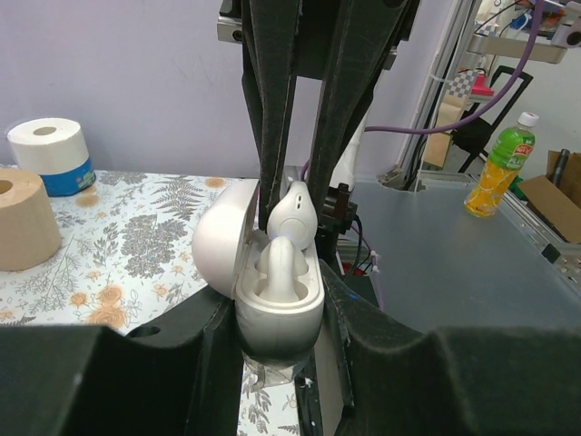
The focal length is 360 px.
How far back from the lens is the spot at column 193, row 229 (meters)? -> ~0.614 meters
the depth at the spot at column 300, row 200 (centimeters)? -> ~11.8 centimeters
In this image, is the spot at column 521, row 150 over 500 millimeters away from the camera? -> yes
